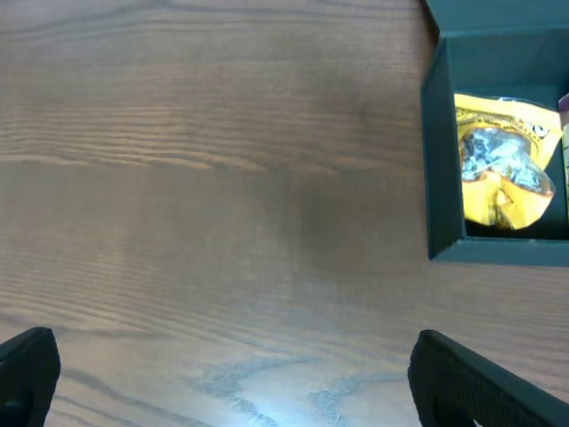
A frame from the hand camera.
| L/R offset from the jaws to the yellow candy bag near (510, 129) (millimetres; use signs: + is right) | 238 |
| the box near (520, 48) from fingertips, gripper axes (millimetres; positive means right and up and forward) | (250, 56, 287) |
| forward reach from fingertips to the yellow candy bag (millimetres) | 253 |
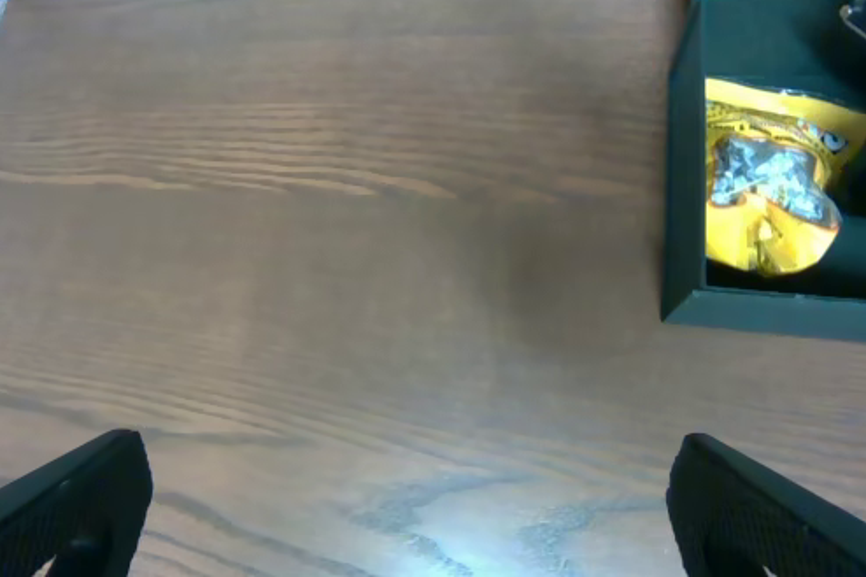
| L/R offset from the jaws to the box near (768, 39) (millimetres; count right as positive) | 223 |
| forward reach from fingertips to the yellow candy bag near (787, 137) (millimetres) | 255 |
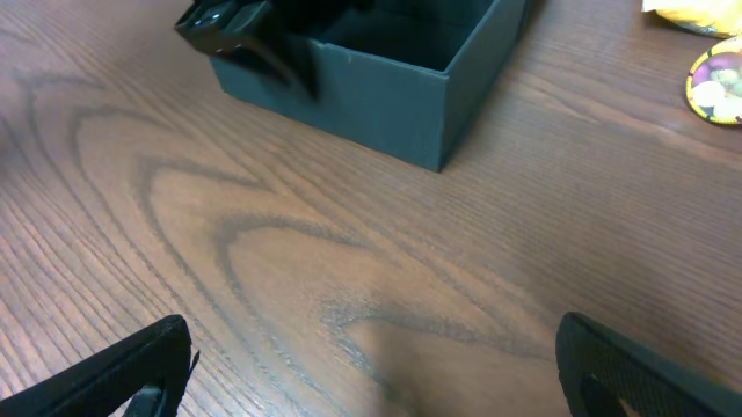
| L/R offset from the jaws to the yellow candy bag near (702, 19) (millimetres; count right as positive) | 269 |
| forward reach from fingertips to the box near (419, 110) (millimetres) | 158 |
